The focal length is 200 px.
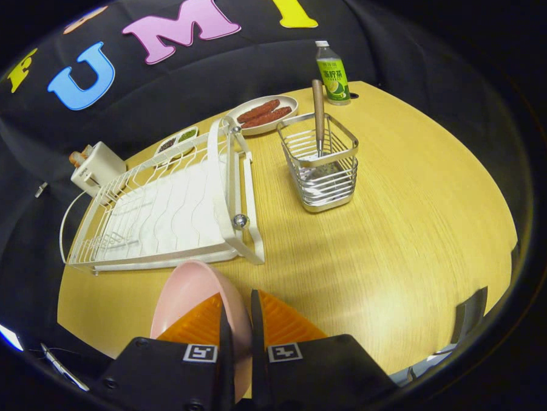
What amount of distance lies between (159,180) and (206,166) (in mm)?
140

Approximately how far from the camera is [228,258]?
0.239 meters

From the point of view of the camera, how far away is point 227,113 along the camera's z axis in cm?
46.9

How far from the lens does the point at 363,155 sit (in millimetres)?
296

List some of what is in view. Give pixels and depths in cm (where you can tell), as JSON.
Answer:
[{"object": "green bottle", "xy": [332, 74], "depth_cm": 33.1}, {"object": "small two-part dish", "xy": [176, 141]}, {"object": "pink plate", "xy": [190, 290]}, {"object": "wire basket", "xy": [320, 168]}, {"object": "white dish rack", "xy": [166, 214], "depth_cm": 33.7}, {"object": "spoon", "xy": [318, 117], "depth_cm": 22.2}]

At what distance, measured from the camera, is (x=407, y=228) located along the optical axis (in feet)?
0.664

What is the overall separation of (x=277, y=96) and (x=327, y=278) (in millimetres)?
503

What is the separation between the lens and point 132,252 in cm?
30.3

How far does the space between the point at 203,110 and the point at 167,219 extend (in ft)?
1.658

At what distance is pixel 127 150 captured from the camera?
0.623 m

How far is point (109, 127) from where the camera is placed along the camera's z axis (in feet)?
1.688

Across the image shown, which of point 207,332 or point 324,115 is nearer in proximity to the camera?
point 207,332

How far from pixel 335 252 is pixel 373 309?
89 mm

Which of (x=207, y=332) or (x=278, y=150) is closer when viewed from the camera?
(x=207, y=332)

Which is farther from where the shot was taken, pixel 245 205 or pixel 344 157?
pixel 245 205

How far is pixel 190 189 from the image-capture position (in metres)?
0.358

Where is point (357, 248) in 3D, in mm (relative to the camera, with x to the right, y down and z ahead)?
(98, 55, 210)

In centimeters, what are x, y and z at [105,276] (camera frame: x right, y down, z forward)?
(-36.9, 18.4, 29.6)
